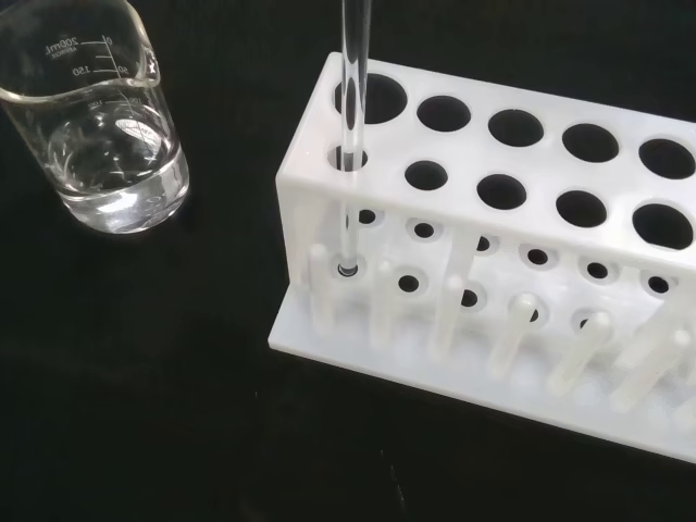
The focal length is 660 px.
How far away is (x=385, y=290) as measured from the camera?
26.4cm

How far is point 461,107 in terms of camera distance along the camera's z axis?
27.0cm

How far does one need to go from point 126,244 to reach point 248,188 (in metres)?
0.068

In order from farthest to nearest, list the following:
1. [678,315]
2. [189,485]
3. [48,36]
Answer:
[48,36] → [189,485] → [678,315]

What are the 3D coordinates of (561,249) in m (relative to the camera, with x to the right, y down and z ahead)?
(0.075, -0.004, 0.237)

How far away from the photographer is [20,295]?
1.047 feet

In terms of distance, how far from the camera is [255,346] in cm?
30.5

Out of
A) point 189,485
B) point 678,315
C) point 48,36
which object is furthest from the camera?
point 48,36

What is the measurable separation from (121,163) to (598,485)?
248mm

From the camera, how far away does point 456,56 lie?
0.405 meters

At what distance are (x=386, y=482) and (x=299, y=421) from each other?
0.045 meters

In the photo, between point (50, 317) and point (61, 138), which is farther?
point (50, 317)

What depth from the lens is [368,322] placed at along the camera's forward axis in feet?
1.005

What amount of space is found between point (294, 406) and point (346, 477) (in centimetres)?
3.8

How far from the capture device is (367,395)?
29.3 centimetres

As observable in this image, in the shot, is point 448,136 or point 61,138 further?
point 61,138

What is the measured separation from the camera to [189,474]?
275 mm

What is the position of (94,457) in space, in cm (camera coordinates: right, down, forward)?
(-10.7, 8.2, 27.9)

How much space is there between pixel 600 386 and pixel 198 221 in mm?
207

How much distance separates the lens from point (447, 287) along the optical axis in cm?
24.9

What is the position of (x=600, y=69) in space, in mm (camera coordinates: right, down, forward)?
(148, -115, 399)

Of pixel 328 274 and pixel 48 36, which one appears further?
pixel 48 36

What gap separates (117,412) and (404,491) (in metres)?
0.127
